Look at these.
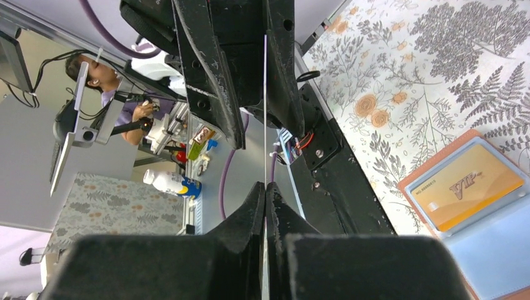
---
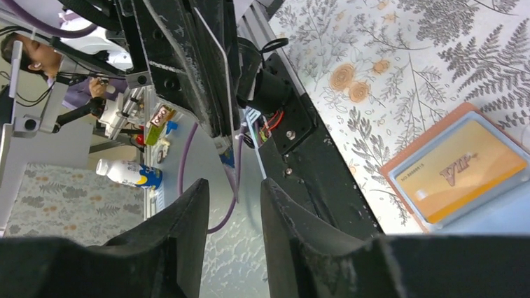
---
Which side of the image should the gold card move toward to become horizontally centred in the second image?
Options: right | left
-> left
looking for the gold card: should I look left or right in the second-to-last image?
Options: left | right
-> right
